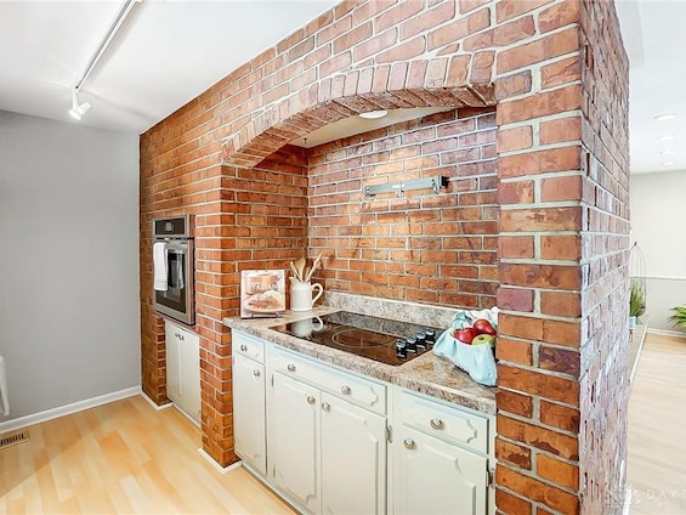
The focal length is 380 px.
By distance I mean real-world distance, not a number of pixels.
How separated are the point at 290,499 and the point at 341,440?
0.64 m

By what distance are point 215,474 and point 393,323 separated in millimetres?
1436

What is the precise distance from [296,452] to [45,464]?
1.80 m

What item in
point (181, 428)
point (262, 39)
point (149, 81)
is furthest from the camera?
point (181, 428)

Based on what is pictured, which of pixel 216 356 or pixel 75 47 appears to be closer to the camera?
pixel 75 47

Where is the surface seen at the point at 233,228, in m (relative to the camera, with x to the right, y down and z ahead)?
(-0.68, -0.18, 2.36)

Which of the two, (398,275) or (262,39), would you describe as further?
(398,275)

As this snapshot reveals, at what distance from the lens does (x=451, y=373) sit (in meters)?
1.39

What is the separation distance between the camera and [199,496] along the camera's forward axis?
2.13 m

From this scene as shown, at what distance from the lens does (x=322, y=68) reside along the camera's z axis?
5.40 ft

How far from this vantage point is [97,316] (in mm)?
3311

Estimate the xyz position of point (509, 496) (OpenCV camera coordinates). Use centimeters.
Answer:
(49, 70, 110)

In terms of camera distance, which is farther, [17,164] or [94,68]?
[17,164]

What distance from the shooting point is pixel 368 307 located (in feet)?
8.26

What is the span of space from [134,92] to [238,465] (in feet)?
8.18

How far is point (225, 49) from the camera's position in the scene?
1939mm

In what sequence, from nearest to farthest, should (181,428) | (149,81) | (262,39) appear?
(262,39)
(149,81)
(181,428)

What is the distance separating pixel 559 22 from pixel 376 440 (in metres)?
1.55

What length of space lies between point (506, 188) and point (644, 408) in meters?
3.41

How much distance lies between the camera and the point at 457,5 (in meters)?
1.22

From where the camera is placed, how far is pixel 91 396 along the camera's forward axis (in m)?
3.28

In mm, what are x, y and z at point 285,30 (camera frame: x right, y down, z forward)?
(-267, -1065, 1774)

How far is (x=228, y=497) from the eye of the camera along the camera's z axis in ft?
6.95
